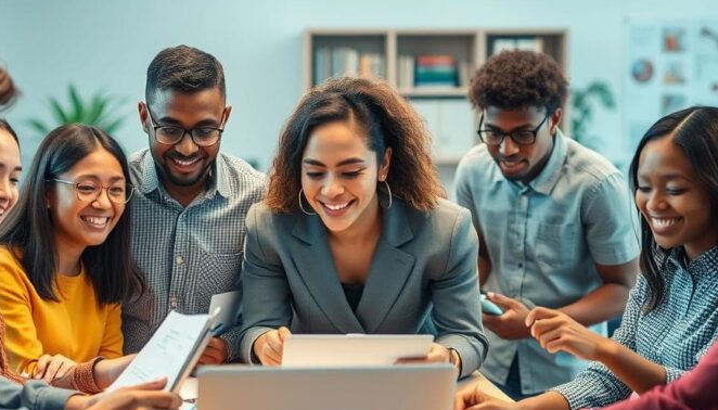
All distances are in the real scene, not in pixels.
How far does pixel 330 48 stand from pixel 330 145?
15.1 feet

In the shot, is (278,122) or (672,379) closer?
(672,379)

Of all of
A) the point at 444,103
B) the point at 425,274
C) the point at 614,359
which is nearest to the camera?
the point at 614,359

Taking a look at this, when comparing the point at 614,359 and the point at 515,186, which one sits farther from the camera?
the point at 515,186

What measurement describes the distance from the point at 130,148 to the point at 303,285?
4.56 meters

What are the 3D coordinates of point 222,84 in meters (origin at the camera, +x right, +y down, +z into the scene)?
(-0.33, -0.29, 2.82)

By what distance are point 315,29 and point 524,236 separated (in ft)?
12.5

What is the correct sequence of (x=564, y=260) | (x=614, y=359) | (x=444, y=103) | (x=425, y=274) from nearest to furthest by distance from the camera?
(x=614, y=359), (x=425, y=274), (x=564, y=260), (x=444, y=103)

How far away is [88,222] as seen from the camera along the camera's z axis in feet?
8.56

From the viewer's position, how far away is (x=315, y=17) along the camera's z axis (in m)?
7.17

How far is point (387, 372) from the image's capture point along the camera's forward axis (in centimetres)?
166

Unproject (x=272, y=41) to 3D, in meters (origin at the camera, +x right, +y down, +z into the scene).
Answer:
(-0.53, -1.00, 7.13)

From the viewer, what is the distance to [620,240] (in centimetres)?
333

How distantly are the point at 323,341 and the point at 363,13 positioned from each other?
532 centimetres

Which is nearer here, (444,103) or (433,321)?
(433,321)

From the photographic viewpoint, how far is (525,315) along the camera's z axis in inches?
104

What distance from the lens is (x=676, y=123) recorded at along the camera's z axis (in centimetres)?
242

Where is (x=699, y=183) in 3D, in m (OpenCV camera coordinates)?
(0.68, -0.04, 2.37)

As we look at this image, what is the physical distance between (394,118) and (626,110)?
16.4 feet

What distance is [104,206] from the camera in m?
2.61

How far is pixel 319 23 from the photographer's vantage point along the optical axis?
7183mm

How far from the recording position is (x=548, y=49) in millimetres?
7213

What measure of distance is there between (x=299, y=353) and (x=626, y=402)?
0.57 m
